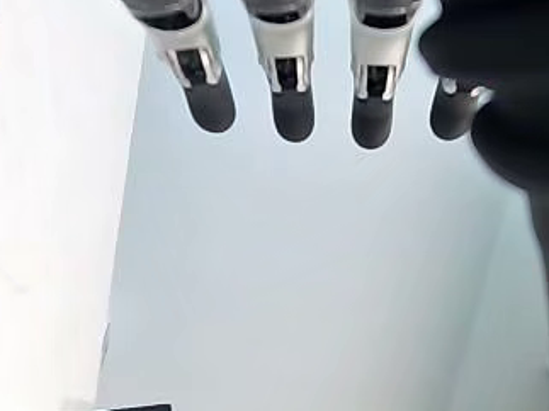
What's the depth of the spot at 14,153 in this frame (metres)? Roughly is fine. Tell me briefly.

From where the picture was taken, the spot at 14,153 is about 0.55 m away.

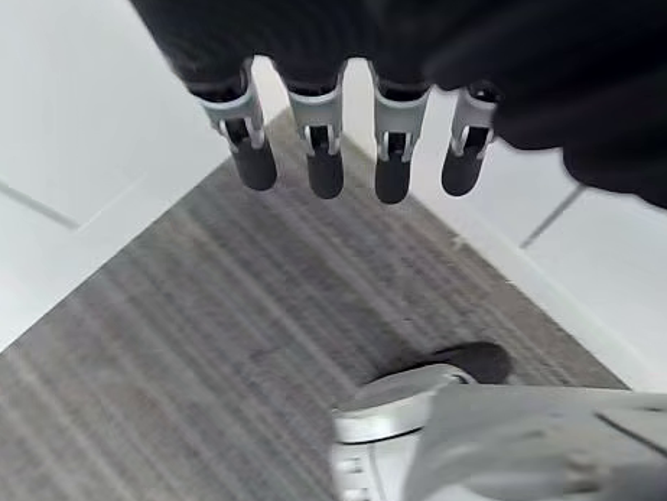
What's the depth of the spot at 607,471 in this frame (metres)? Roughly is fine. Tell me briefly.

From where the picture was taken, the spot at 607,471 is about 0.11 m away.

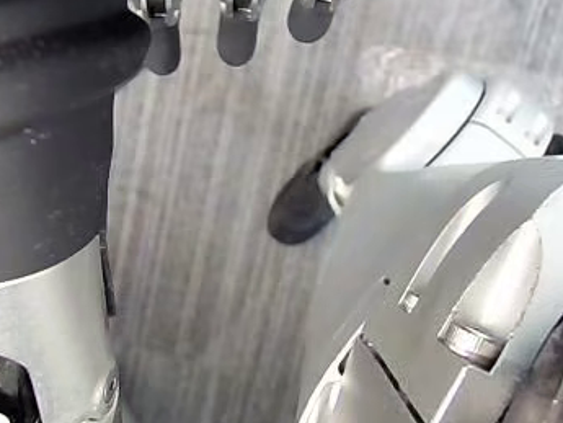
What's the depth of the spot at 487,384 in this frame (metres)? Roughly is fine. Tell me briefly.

From where the picture was taken, the spot at 487,384 is about 0.12 m away.

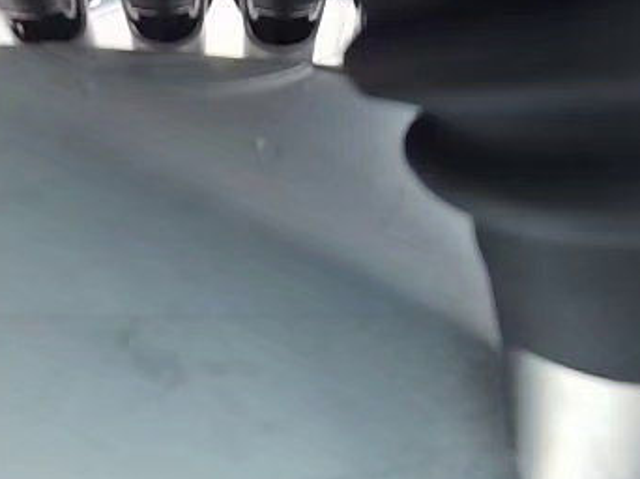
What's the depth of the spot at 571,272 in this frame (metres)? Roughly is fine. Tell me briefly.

From where the picture was taken, the spot at 571,272 is about 0.06 m away.

